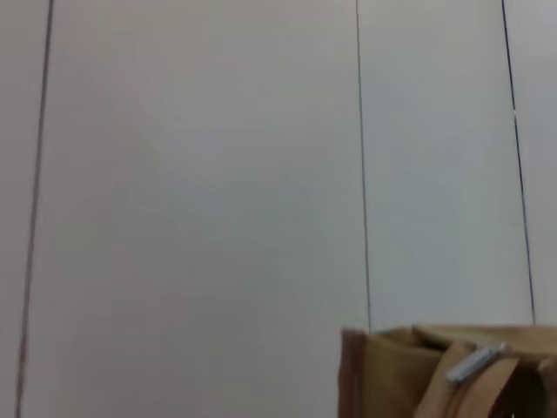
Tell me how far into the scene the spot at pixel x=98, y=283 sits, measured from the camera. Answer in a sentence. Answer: I'd estimate 49.7 cm.
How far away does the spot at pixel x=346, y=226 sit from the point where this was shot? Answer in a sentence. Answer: I'd say 68.8 cm.
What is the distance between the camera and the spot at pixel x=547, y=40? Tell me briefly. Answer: Looks like 100.9 cm.
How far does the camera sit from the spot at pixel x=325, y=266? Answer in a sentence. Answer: That's 66.1 cm.
